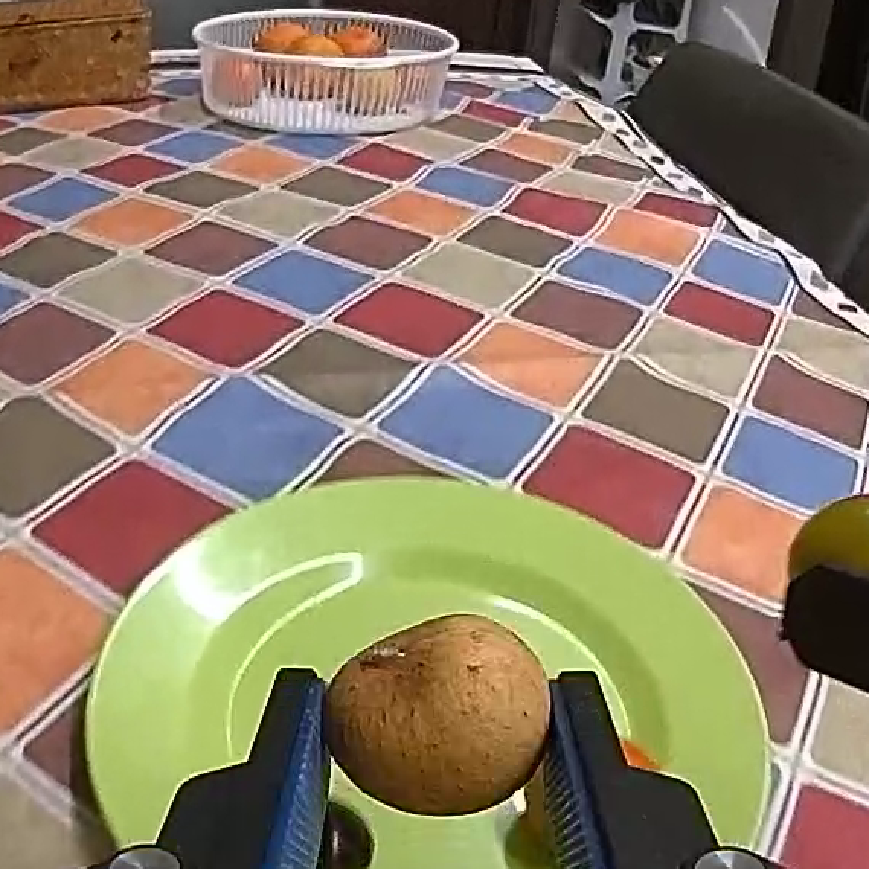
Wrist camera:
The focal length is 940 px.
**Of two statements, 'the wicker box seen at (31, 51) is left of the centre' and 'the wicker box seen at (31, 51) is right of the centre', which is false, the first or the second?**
The second

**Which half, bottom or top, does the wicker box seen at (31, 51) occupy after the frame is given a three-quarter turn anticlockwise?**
Top

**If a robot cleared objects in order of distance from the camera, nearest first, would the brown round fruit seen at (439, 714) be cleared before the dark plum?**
Yes

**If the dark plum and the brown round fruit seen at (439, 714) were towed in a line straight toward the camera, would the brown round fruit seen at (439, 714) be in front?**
Yes

